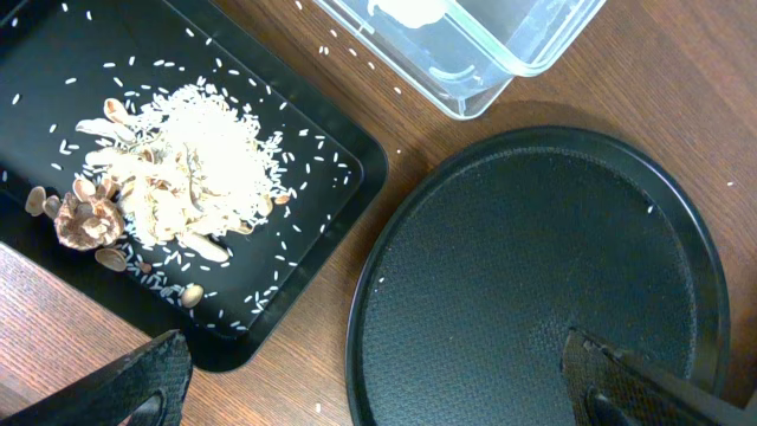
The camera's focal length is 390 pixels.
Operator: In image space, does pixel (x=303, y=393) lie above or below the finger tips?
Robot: below
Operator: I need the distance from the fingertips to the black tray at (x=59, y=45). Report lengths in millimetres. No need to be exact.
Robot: 308 millimeters
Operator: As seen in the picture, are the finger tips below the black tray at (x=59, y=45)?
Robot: yes
